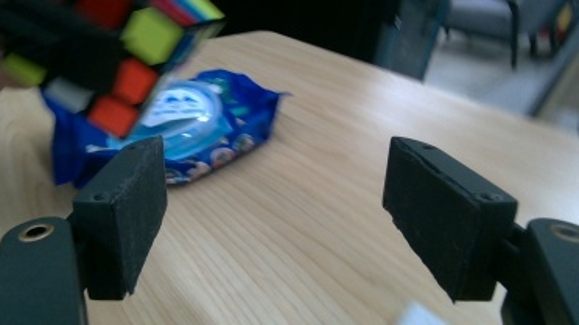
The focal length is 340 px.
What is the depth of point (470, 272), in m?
0.070
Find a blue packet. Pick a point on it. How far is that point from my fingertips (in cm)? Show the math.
Where the fingertips would meet: at (274, 157), depth ≈ 11.2 cm
Blue packet: at (210, 112), depth ≈ 30.5 cm
Forward = object depth - fingertip depth = 30.5 - 11.2 = 19.3 cm
Right of the fingertips ≈ -4.2 cm
Down from the fingertips ≈ -2.9 cm
Distance = sqrt(forward^2 + right^2 + down^2) = sqrt(19.3^2 + (-4.2)^2 + (-2.9)^2) = 20.0 cm
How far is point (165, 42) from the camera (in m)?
0.115
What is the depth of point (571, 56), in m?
1.212
